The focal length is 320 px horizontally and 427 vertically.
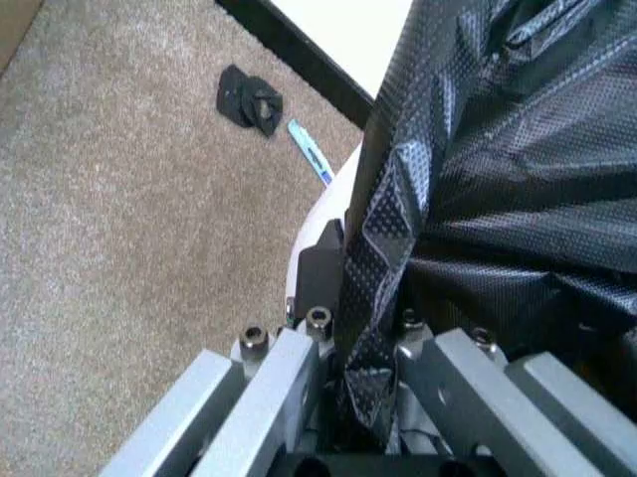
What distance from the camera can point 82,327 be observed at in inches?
11.82

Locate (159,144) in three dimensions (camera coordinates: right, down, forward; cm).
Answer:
(-17.8, -8.2, 36.3)

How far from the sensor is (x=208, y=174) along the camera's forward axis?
0.39 meters

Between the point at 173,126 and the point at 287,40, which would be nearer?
the point at 173,126

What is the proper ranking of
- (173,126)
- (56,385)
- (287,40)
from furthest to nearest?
(287,40) → (173,126) → (56,385)

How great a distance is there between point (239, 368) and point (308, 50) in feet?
1.42

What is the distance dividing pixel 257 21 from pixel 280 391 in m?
0.45

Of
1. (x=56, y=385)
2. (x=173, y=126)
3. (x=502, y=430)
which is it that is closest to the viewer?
(x=502, y=430)

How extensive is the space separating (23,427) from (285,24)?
0.43 metres

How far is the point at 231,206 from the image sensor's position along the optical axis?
40.2 cm

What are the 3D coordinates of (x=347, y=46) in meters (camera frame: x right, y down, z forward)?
(0.042, -0.198, 0.435)

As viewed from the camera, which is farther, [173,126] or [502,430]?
[173,126]

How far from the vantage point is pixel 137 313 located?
328 millimetres

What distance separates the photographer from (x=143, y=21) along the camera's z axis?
0.37 m

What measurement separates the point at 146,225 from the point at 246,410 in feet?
1.07

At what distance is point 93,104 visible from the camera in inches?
13.00

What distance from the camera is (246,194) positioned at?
0.42 m

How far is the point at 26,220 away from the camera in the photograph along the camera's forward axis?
0.29 m

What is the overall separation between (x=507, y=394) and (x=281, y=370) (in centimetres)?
4.9

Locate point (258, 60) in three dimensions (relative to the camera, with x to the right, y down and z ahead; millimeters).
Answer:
(-83, -192, 453)

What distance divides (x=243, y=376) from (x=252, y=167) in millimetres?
362

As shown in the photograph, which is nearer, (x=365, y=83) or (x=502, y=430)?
(x=502, y=430)

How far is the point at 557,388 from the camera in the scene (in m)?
0.07
